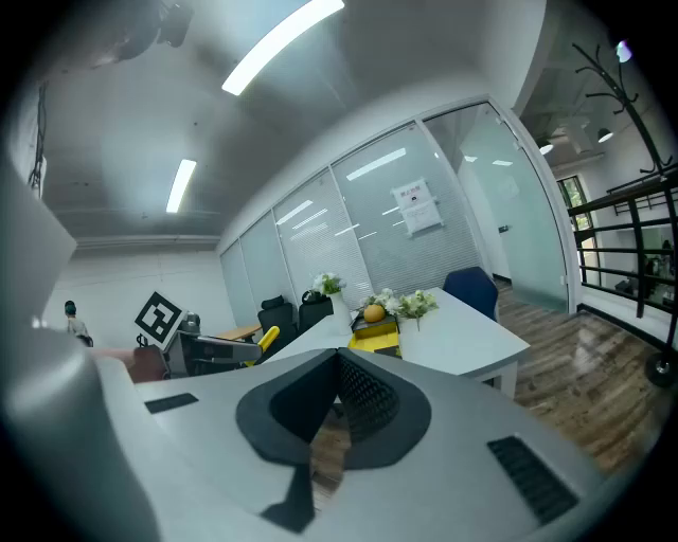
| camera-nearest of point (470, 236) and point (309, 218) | point (470, 236) |
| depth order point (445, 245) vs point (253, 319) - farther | point (253, 319) |
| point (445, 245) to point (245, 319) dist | 12.2 ft |
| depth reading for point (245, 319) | 10.1 ft |
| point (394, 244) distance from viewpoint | 4.9 ft |
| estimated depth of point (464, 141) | 4.0 ft |
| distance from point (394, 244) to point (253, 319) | 9.6 ft |
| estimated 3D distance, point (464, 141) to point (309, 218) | 6.8 ft |
